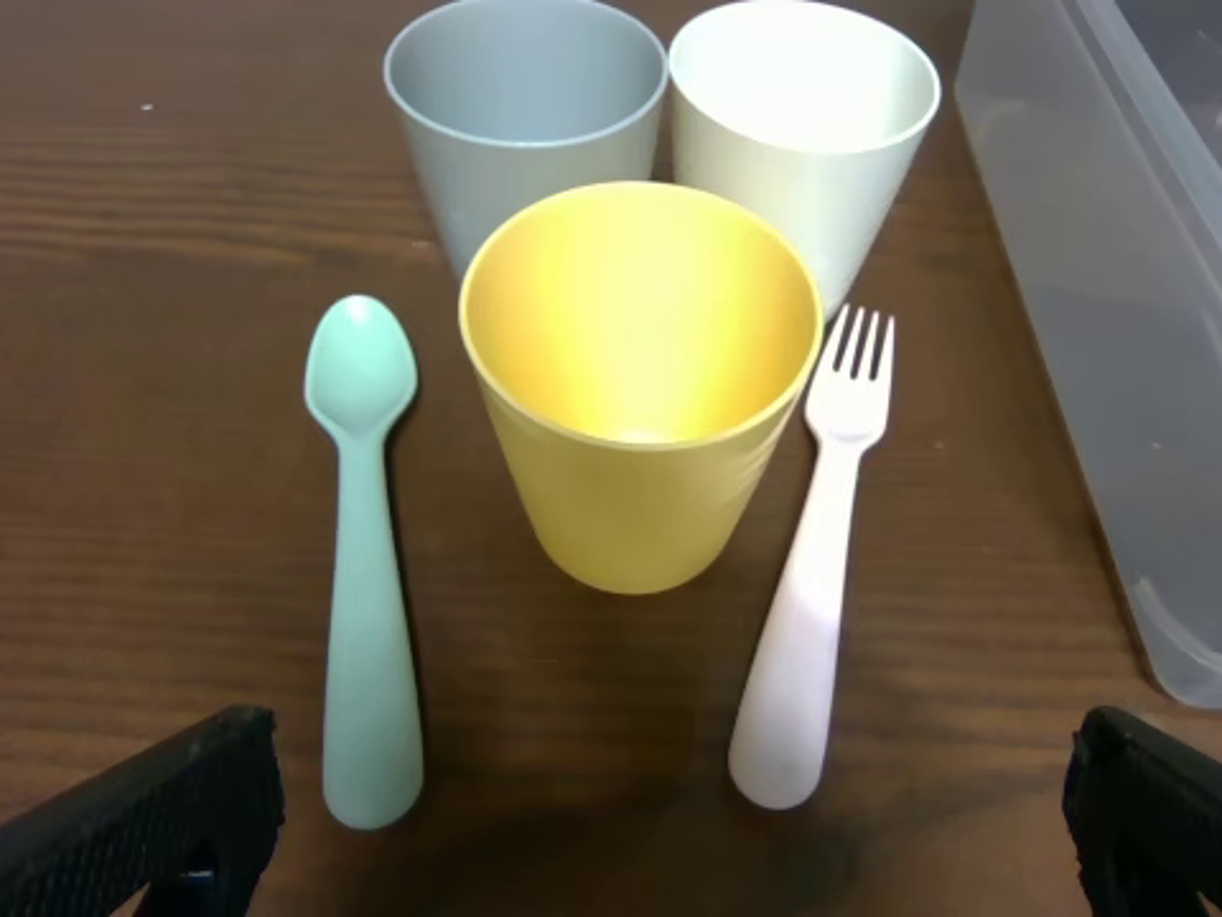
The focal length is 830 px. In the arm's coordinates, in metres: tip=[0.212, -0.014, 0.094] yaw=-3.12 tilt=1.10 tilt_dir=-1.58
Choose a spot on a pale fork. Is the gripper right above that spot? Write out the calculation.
Pale fork: at (777, 739)
Going straight down, the gripper lands at: (627, 905)
Gap right in the image ≈ 0.035 m
Gap up in the image ≈ 0.035 m
Image right, in the arm's axes = (cos(yaw), sin(yaw)) = (cos(-3.12), sin(-3.12)) = (-1.000, -0.022)
Image up, in the arm's axes = (-sin(yaw), cos(yaw)) = (0.022, -1.000)
Move = gap right * image right + gap up * image up = 0.035 * (-1.000, -0.022) + 0.035 * (0.022, -1.000) = (-0.034, -0.036) m
Goal = tip + move = (0.212, -0.014) + (-0.034, -0.036) = (0.178, -0.050) m
Length of the move = sqrt((-0.034)^2 + (-0.036)^2) = 0.050 m
Lined up (within 0.02 m)? 0.050 >= 0.02, so no
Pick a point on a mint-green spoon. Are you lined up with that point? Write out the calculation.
Mint-green spoon: at (360, 360)
Going straight down, the gripper lands at: (627, 905)
Gap right in the image ≈ -0.085 m
Gap up in the image ≈ 0.144 m
Image right, in the arm's axes = (cos(yaw), sin(yaw)) = (cos(-3.12), sin(-3.12)) = (-1.000, -0.022)
Image up, in the arm's axes = (-sin(yaw), cos(yaw)) = (0.022, -1.000)
Move = gap right * image right + gap up * image up = -0.085 * (-1.000, -0.022) + 0.144 * (0.022, -1.000) = (0.088, -0.142) m
Goal = tip + move = (0.212, -0.014) + (0.088, -0.142) = (0.300, -0.156) m
Length of the move = sqrt(0.088^2 + (-0.142)^2) = 0.167 m
Lined up (within 0.02 m)? 0.167 >= 0.02, so no
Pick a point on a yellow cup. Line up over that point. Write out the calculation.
Yellow cup: at (637, 296)
Going straight down, the gripper lands at: (627, 905)
Gap right in the image ≈ -0.002 m
Gap up in the image ≈ 0.127 m
Image right, in the arm's axes = (cos(yaw), sin(yaw)) = (cos(-3.12), sin(-3.12)) = (-1.000, -0.022)
Image up, in the arm's axes = (-sin(yaw), cos(yaw)) = (0.022, -1.000)
Move = gap right * image right + gap up * image up = -0.002 * (-1.000, -0.022) + 0.127 * (0.022, -1.000) = (0.005, -0.127) m
Goal = tip + move = (0.212, -0.014) + (0.005, -0.127) = (0.217, -0.141) m
Length of the move = sqrt(0.005^2 + (-0.127)^2) = 0.127 m
Lined up already (within 0.02 m)? 0.127 >= 0.02, so no
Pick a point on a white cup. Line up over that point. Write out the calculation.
White cup: at (805, 87)
Going straight down, the gripper lands at: (627, 905)
Gap right in the image ≈ 0.048 m
Gap up in the image ≈ 0.218 m
Image right, in the arm's axes = (cos(yaw), sin(yaw)) = (cos(-3.12), sin(-3.12)) = (-1.000, -0.022)
Image up, in the arm's axes = (-sin(yaw), cos(yaw)) = (0.022, -1.000)
Move = gap right * image right + gap up * image up = 0.048 * (-1.000, -0.022) + 0.218 * (0.022, -1.000) = (-0.043, -0.219) m
Goal = tip + move = (0.212, -0.014) + (-0.043, -0.219) = (0.169, -0.233) m
Length of the move = sqrt((-0.043)^2 + (-0.219)^2) = 0.223 m
Lined up already (within 0.02 m)? 0.223 >= 0.02, so no
